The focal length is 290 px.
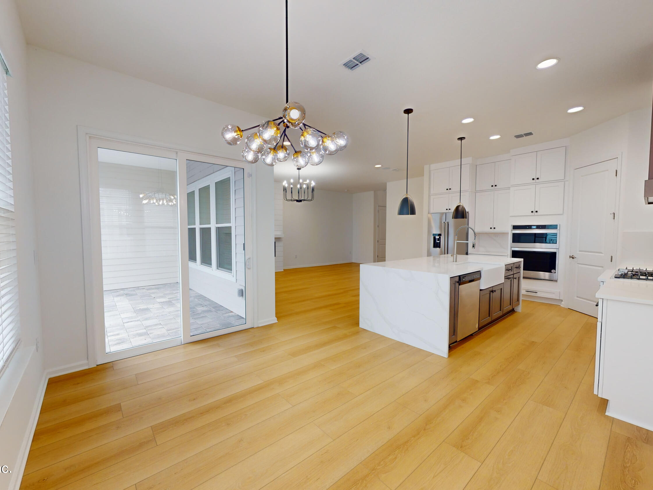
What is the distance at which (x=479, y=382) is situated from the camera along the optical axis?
252 cm

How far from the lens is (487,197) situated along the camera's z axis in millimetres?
5953

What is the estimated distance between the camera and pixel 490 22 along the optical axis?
218 cm

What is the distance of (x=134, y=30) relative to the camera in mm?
2161

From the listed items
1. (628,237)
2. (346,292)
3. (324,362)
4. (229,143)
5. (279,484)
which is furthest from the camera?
(346,292)

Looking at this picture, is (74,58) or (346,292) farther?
(346,292)

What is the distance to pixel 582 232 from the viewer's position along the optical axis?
177 inches

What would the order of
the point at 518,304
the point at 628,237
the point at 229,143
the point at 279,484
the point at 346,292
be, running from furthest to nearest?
the point at 346,292 > the point at 518,304 > the point at 628,237 > the point at 229,143 > the point at 279,484

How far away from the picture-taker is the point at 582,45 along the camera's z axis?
8.07ft

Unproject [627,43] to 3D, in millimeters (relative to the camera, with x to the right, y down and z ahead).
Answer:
(2452, -1646, 2446)

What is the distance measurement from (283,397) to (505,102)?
398cm

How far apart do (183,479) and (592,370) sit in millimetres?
3415

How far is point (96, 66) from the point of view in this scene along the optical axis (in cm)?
259

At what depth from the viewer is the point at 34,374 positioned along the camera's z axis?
1.97 meters

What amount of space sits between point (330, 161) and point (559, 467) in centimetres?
550

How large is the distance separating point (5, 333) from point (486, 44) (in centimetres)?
385

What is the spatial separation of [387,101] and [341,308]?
3097 mm

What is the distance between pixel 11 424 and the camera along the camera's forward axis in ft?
4.51

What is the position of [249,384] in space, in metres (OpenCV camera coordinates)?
(-0.66, 1.18, 2.42)

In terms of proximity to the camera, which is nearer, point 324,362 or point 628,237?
point 324,362

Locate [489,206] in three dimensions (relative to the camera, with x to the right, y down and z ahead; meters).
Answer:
(3.27, -0.78, 5.94)

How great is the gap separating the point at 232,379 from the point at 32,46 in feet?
10.7
